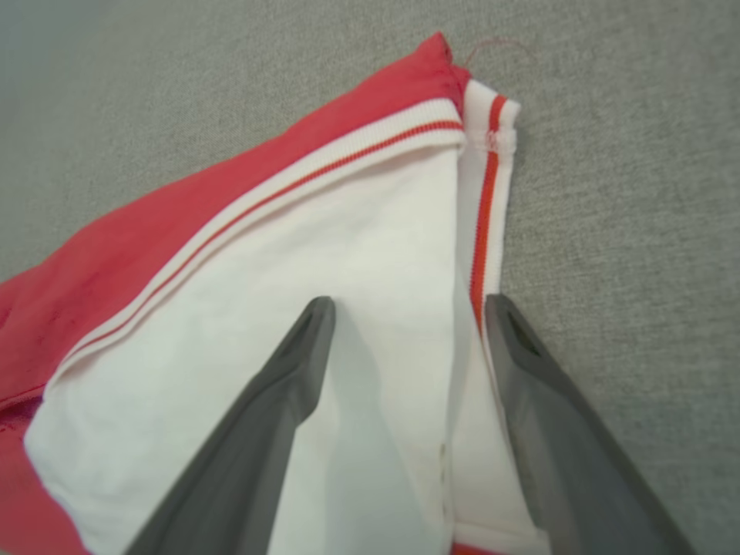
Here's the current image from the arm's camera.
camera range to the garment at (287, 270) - 119 mm
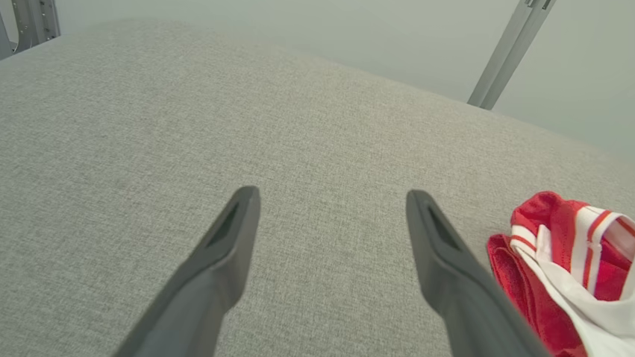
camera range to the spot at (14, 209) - 201 mm
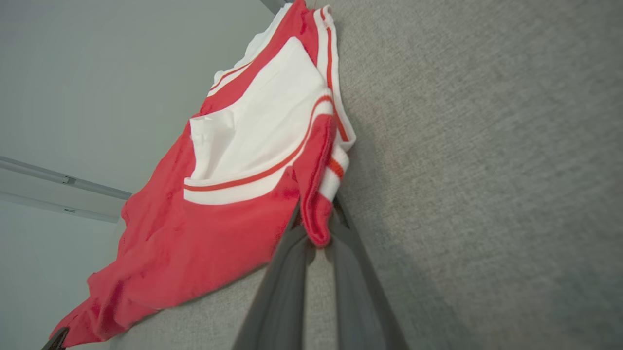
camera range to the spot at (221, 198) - 145 mm
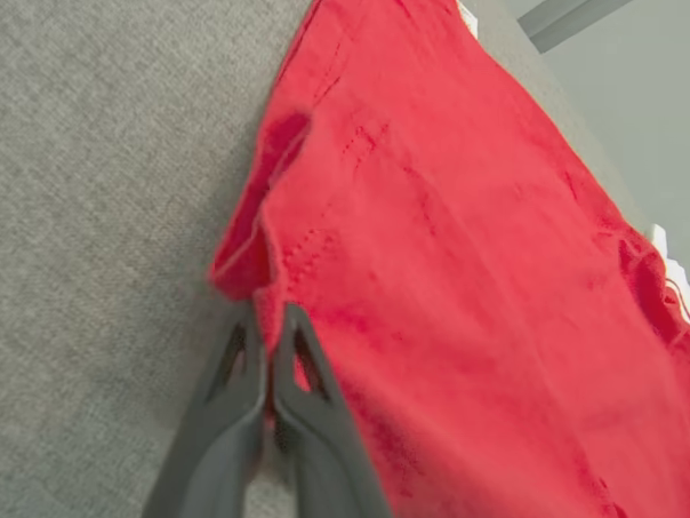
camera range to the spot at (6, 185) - 100 mm
